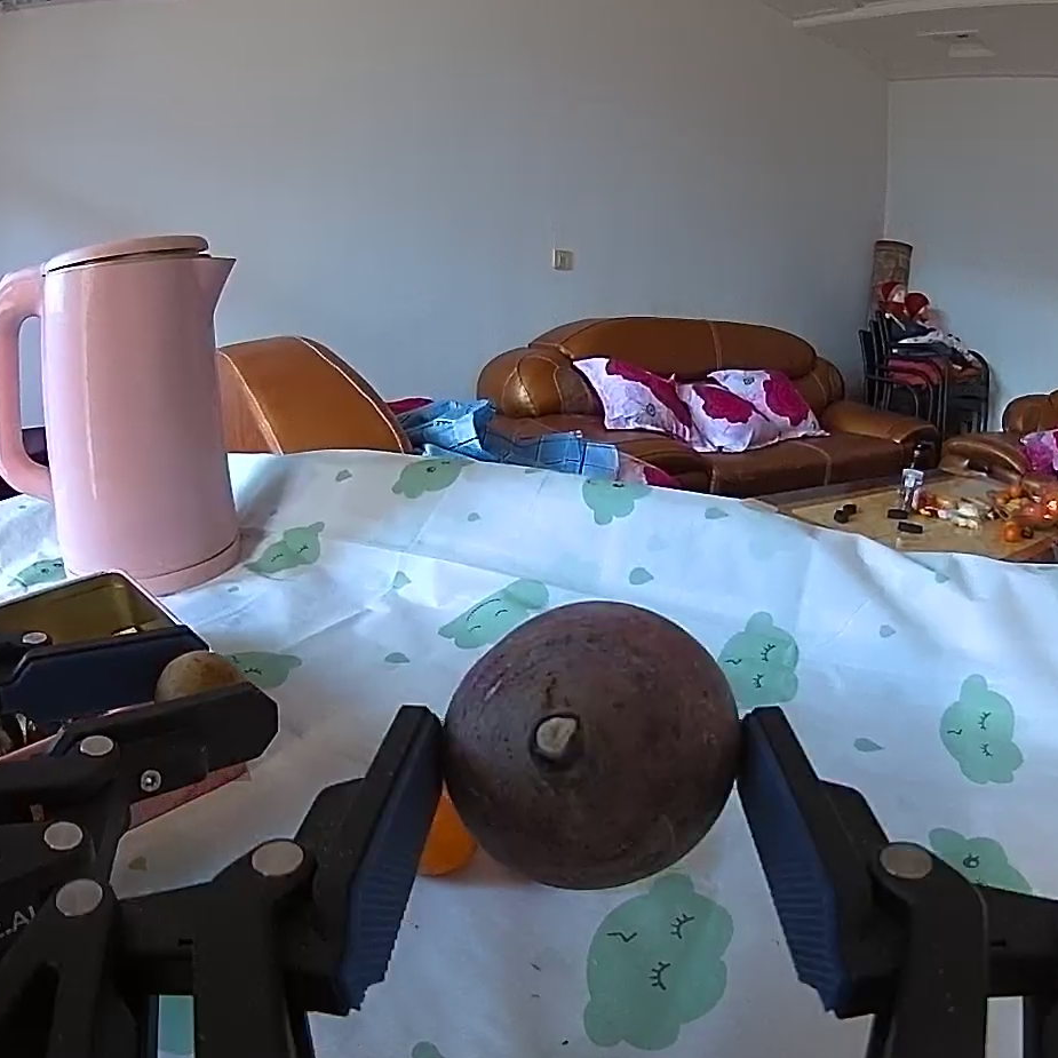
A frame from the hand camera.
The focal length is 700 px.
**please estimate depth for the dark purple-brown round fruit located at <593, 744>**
3.9 in.

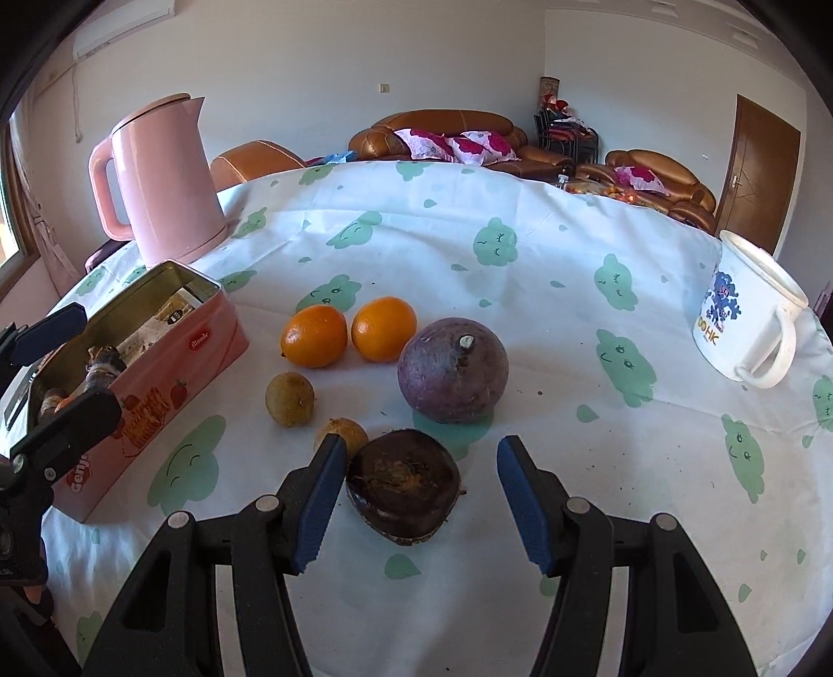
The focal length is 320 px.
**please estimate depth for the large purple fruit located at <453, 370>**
5.1 in.

